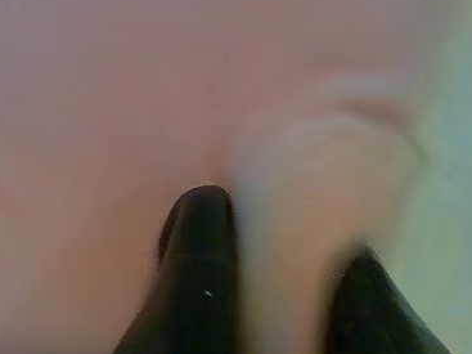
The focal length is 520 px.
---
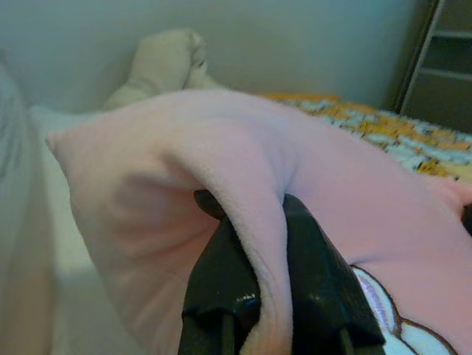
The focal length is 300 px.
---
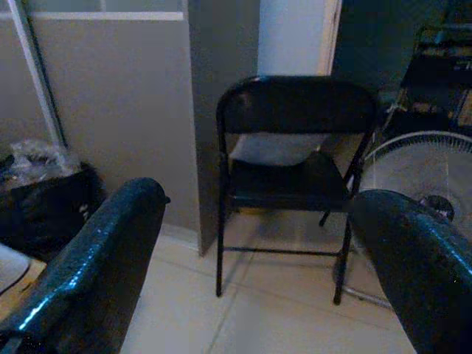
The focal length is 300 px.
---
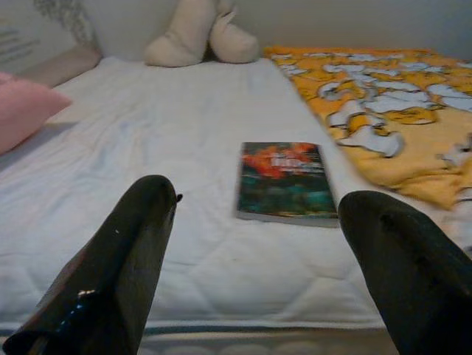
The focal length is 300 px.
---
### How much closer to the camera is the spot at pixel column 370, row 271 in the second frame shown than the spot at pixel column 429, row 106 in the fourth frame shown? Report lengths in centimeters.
64.3 cm

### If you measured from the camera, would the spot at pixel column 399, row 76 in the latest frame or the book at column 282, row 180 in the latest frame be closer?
The book at column 282, row 180 in the latest frame

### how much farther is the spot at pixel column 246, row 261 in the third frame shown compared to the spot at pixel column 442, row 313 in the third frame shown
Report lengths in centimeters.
106.4 cm

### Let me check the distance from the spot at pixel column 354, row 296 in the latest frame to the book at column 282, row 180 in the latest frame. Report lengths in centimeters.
18.2 cm

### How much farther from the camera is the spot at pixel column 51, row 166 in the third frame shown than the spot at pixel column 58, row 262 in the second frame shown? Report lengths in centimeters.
63.2 cm

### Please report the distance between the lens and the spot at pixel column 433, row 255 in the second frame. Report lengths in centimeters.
11.5 cm

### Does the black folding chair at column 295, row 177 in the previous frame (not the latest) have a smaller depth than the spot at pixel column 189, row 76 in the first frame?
No

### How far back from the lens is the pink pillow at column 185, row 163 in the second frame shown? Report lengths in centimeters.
7.8 cm

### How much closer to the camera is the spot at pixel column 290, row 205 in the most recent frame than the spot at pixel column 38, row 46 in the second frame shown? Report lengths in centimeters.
54.4 cm

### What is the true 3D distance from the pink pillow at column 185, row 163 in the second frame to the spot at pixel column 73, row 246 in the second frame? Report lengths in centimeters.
48.2 cm

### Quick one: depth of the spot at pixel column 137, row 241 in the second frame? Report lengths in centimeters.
12.4 cm

